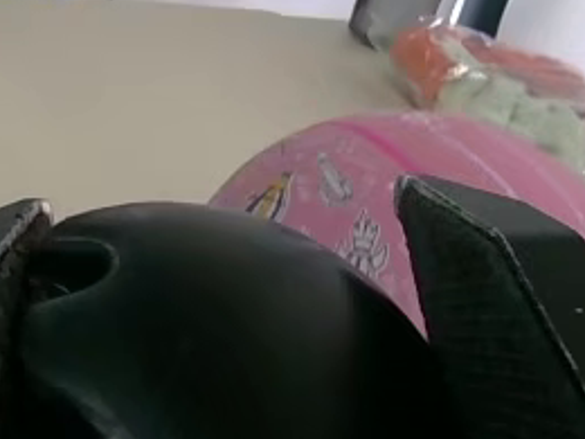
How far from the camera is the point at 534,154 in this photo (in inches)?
11.77

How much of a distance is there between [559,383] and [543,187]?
0.721 feet

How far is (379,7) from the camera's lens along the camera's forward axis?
92.9 cm

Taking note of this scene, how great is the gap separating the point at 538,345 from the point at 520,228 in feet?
0.042

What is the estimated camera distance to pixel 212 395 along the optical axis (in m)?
0.071

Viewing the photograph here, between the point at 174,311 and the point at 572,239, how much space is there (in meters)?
0.034

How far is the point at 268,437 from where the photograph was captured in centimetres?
7.1

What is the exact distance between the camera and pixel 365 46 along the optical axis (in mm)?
948

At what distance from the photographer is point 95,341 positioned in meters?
0.073

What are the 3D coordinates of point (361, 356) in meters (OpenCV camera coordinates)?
(0.006, 0.012, 0.081)

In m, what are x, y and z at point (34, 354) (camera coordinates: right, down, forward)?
(-0.022, 0.011, 0.073)

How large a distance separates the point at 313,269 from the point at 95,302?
22 millimetres

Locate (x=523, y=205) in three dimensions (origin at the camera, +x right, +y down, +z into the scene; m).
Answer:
(0.021, -0.001, 0.086)

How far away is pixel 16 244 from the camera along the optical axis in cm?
7.8

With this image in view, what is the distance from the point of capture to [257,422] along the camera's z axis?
2.80 inches

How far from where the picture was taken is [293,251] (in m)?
0.087
